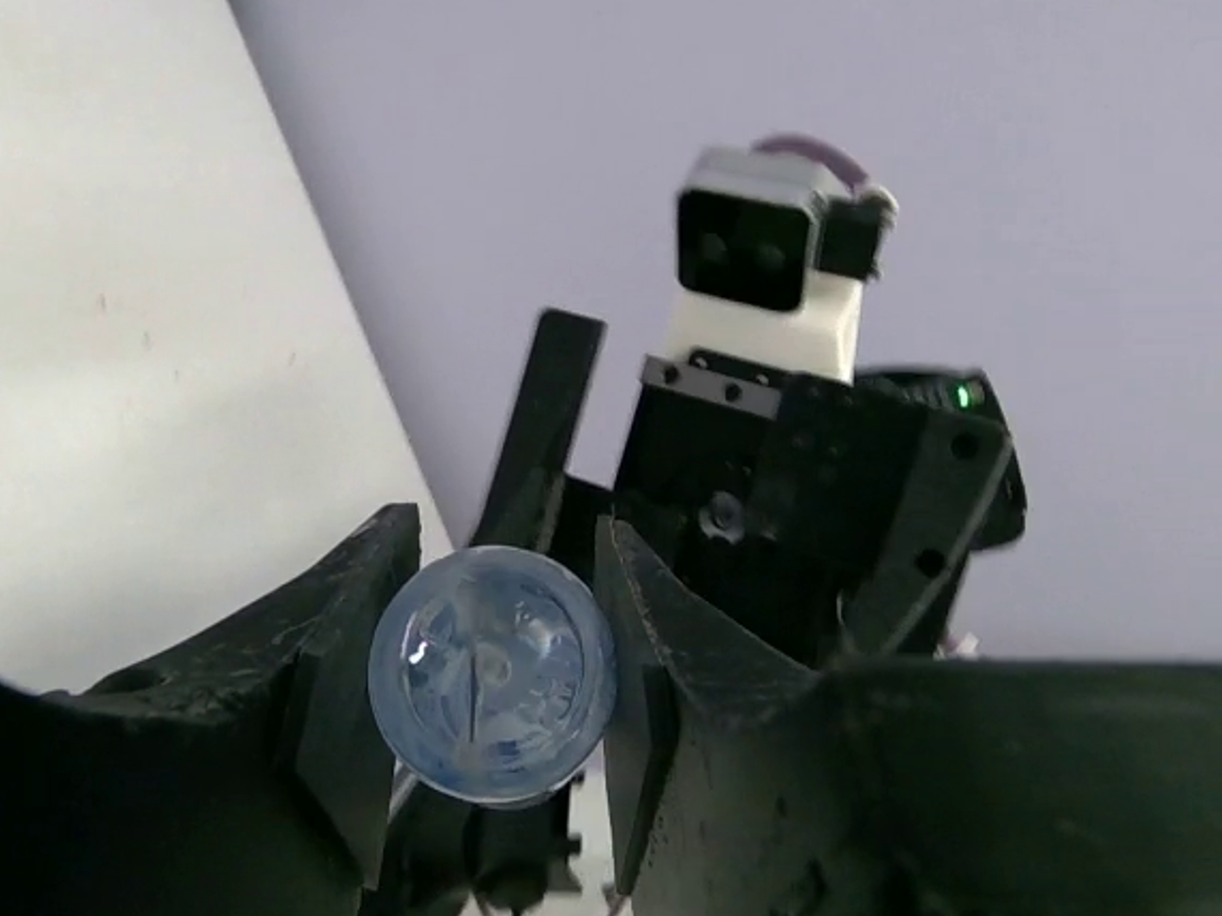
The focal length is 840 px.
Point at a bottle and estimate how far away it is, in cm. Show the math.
Position in the image: (491, 685)
Opposite edges: (492, 546), (492, 805)
Span in pixels = 805 - 546 = 259 px
Physical span ≈ 3.3 cm
Depth = focal length * physical span / span in pixels = 840 * 3.3 / 259 = 10.7 cm
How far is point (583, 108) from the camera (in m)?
0.735
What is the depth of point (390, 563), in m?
0.120
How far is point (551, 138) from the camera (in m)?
0.750
